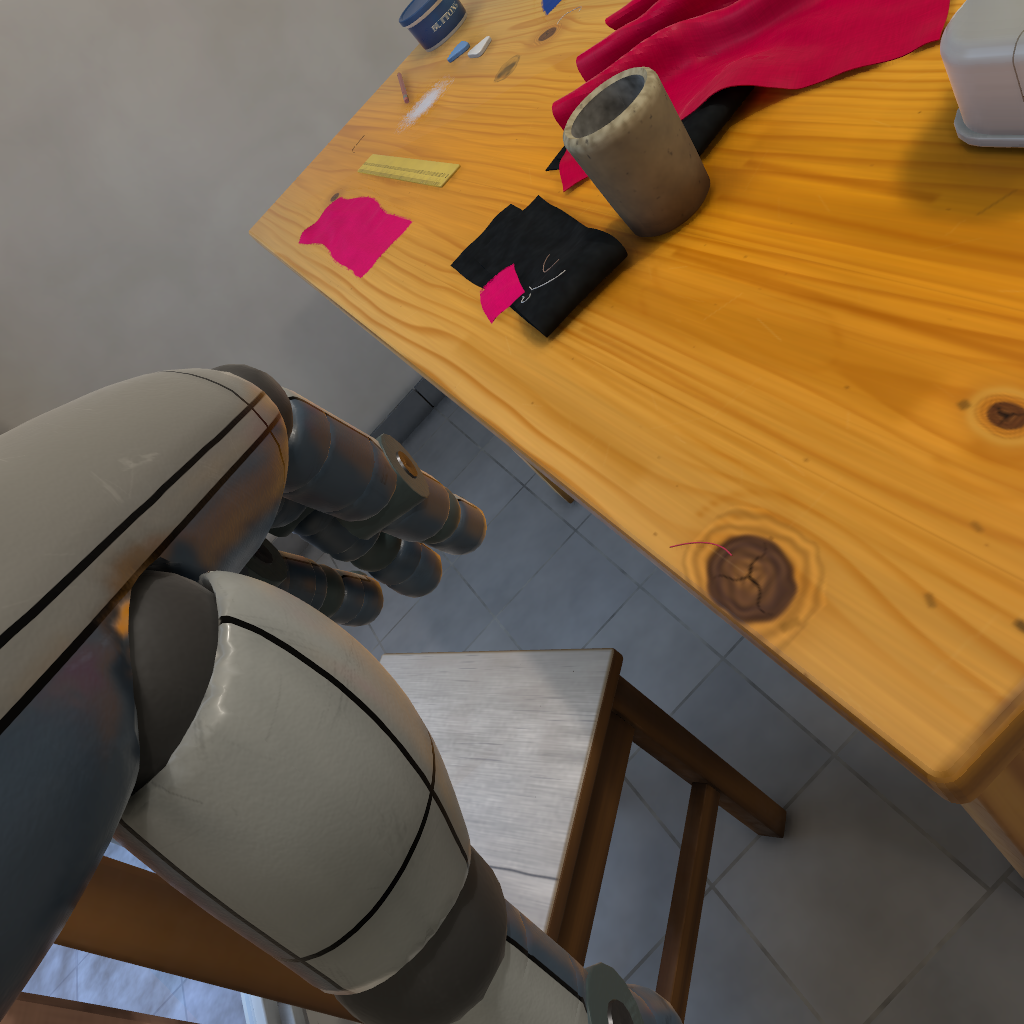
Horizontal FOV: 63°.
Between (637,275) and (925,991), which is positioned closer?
(637,275)

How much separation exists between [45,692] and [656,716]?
874 mm

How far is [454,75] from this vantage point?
1177mm

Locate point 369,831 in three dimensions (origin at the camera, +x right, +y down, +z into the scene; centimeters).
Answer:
(-1.4, 3.2, 8.4)

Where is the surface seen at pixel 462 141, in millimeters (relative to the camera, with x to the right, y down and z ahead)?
(-59, -440, 998)

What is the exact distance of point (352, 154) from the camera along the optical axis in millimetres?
1280

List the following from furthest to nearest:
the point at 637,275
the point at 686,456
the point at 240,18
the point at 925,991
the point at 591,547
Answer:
the point at 240,18 → the point at 591,547 → the point at 925,991 → the point at 637,275 → the point at 686,456

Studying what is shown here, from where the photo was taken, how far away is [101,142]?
5.677 feet

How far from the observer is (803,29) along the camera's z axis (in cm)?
64.2

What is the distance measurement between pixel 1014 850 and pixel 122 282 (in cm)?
188.9

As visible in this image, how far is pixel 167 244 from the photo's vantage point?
1.86 meters

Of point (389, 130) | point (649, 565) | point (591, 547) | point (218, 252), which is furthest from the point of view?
point (218, 252)

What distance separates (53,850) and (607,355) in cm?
53.2

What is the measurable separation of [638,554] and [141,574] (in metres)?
1.46

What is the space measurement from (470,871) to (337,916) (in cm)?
2.0

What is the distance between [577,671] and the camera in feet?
2.78

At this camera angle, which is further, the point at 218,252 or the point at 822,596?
the point at 218,252

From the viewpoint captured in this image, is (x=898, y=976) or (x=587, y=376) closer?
(x=587, y=376)

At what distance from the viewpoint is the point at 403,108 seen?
1.25 m

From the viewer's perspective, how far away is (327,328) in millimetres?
2089

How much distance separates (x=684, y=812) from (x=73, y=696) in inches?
48.25

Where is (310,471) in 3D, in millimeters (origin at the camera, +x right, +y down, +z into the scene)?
(-33, -7, 140)

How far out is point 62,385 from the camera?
1885 millimetres
